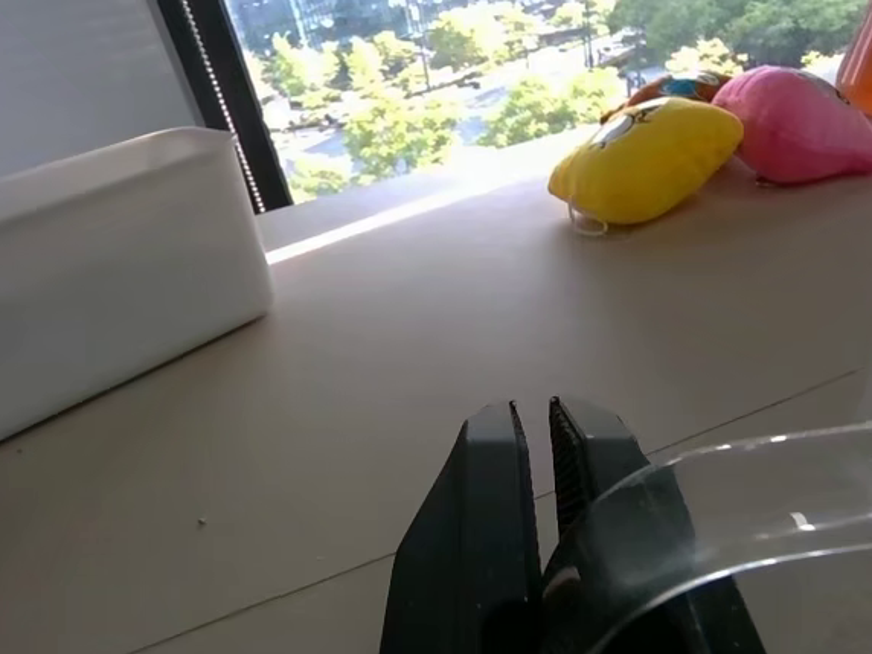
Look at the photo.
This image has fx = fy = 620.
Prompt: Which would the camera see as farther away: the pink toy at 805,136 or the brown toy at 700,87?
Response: brown toy

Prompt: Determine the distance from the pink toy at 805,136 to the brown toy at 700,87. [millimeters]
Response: 80

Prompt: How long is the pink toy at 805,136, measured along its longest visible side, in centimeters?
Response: 7.7

